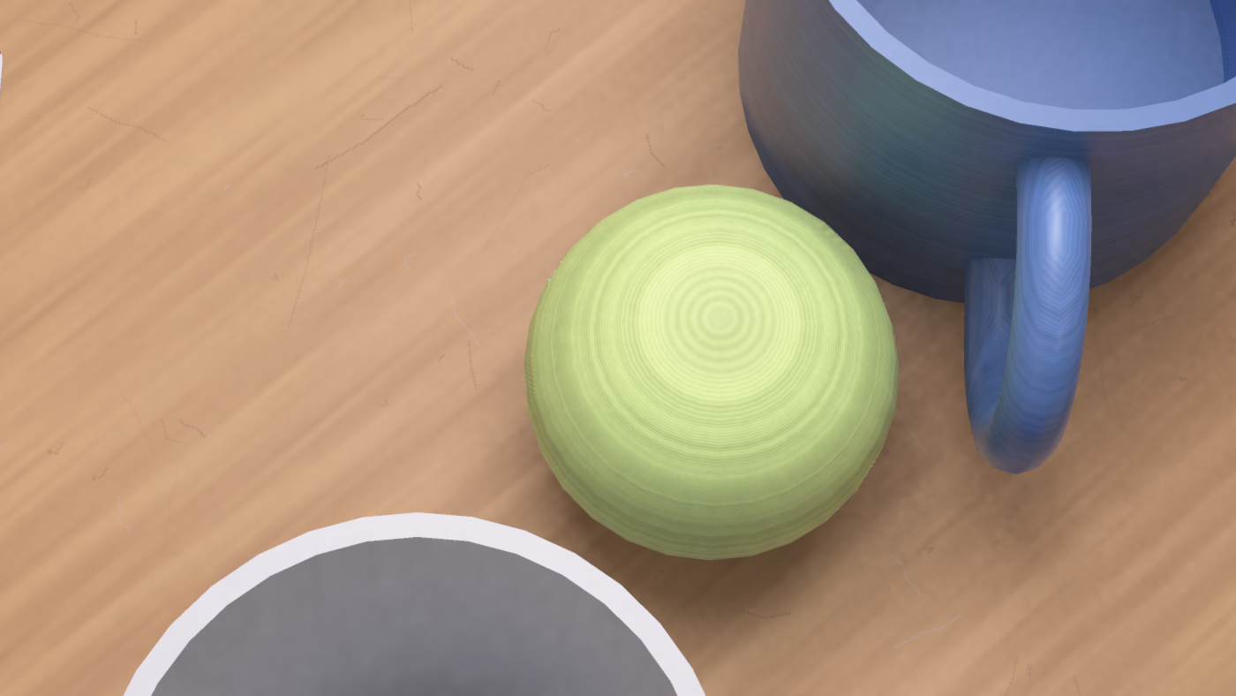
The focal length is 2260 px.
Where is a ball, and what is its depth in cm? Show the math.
Position in the image: (711, 372)
Endpoints: (579, 240), (843, 504)
Apparent span = √((843 − 579)² + (504 − 240)²) = 373 px
Real span ≈ 5.3 cm
Distance = focal length × real span / apparent span = 2260 × 5.3 / 373 = 32.1 cm
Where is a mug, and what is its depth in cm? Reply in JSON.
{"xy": [978, 152], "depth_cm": 30.4}
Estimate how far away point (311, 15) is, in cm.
37.6
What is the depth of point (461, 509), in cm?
35.2
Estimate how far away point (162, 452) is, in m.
0.355
